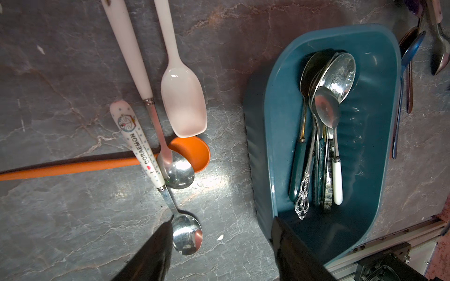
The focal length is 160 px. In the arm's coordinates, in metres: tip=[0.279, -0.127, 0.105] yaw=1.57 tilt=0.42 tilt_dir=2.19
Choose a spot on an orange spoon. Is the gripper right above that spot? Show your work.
Orange spoon: pixel (190, 150)
Spot straight below the gripper: (198, 173)
Gap right in the picture ≈ -0.006 m
Gap up in the picture ≈ 0.024 m
Picture right, in the arm's axes = (cos(yaw), sin(yaw)) = (cos(1.57), sin(1.57)) = (0.001, 1.000)
Picture up, in the arm's axes = (-sin(yaw), cos(yaw)) = (-1.000, 0.001)
Move = gap right × picture right + gap up × picture up = -0.006 × (0.001, 1.000) + 0.024 × (-1.000, 0.001) = (-0.024, -0.006) m
New position = tip + move = (0.279, -0.127) + (-0.024, -0.006) = (0.255, -0.133) m
Distance to move = √((-0.024)² + (-0.006)²) = 0.025 m
Lined up (within 0.02 m)? 0.025 ≥ 0.02, so no
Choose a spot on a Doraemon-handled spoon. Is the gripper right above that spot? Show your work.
Doraemon-handled spoon: pixel (141, 145)
Spot straight below the gripper: (198, 173)
Gap right in the picture ≈ -0.049 m
Gap up in the picture ≈ 0.036 m
Picture right, in the arm's axes = (cos(yaw), sin(yaw)) = (cos(1.57), sin(1.57)) = (0.001, 1.000)
Picture up, in the arm's axes = (-sin(yaw), cos(yaw)) = (-1.000, 0.001)
Move = gap right × picture right + gap up × picture up = -0.049 × (0.001, 1.000) + 0.036 × (-1.000, 0.001) = (-0.036, -0.049) m
New position = tip + move = (0.279, -0.127) + (-0.036, -0.049) = (0.243, -0.176) m
Distance to move = √((-0.036)² + (-0.049)²) = 0.061 m
Lined up (within 0.02 m)? 0.061 ≥ 0.02, so no
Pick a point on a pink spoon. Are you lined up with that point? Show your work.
Pink spoon: pixel (182, 102)
Spot straight below the gripper: (198, 173)
Gap right in the picture ≈ -0.012 m
Gap up in the picture ≈ 0.069 m
Picture right, in the arm's axes = (cos(yaw), sin(yaw)) = (cos(1.57), sin(1.57)) = (0.001, 1.000)
Picture up, in the arm's axes = (-sin(yaw), cos(yaw)) = (-1.000, 0.001)
Move = gap right × picture right + gap up × picture up = -0.012 × (0.001, 1.000) + 0.069 × (-1.000, 0.001) = (-0.069, -0.012) m
New position = tip + move = (0.279, -0.127) + (-0.069, -0.012) = (0.210, -0.139) m
Distance to move = √((-0.069)² + (-0.012)²) = 0.070 m
Lined up (within 0.02 m)? 0.070 ≥ 0.02, so no
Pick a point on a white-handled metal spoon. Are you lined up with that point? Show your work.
White-handled metal spoon: pixel (156, 122)
Spot straight below the gripper: (198, 173)
Gap right in the picture ≈ -0.036 m
Gap up in the picture ≈ 0.053 m
Picture right, in the arm's axes = (cos(yaw), sin(yaw)) = (cos(1.57), sin(1.57)) = (0.001, 1.000)
Picture up, in the arm's axes = (-sin(yaw), cos(yaw)) = (-1.000, 0.001)
Move = gap right × picture right + gap up × picture up = -0.036 × (0.001, 1.000) + 0.053 × (-1.000, 0.001) = (-0.053, -0.036) m
New position = tip + move = (0.279, -0.127) + (-0.053, -0.036) = (0.226, -0.163) m
Distance to move = √((-0.053)² + (-0.036)²) = 0.064 m
Lined up (within 0.02 m)? 0.064 ≥ 0.02, so no
